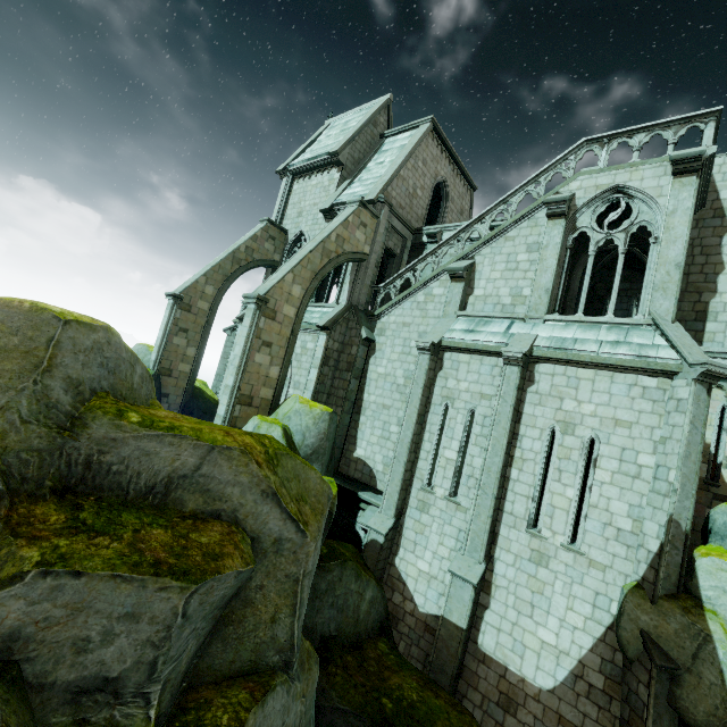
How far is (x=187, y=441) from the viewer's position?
6.05 m

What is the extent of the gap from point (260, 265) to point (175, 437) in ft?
53.9

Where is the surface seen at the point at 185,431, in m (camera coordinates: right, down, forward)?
(-3.03, 1.15, 6.19)

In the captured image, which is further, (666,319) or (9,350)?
(666,319)

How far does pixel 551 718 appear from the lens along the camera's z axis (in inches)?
346

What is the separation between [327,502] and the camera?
26.0ft

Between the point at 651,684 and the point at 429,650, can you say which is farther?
the point at 429,650

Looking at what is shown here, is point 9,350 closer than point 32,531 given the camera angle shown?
No

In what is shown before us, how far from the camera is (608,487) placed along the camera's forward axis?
30.9ft

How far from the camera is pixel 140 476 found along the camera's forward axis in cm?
565

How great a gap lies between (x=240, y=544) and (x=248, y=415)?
27.0ft

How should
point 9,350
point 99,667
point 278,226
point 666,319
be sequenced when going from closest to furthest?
point 99,667, point 9,350, point 666,319, point 278,226

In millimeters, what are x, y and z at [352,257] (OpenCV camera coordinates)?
(-483, -4757, 16281)

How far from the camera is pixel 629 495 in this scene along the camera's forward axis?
9109mm

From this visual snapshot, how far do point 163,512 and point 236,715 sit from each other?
275 cm

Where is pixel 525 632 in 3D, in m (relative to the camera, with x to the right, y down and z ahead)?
(4.29, 7.12, 9.63)

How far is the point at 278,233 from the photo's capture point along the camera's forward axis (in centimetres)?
2133

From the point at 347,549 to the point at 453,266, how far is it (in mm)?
10667

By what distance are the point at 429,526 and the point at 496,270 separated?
9496 mm

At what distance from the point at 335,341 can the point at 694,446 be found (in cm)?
1230

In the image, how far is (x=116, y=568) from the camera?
413 cm

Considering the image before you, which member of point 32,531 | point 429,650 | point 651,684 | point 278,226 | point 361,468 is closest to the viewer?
point 32,531

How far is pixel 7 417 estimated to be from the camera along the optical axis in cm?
486
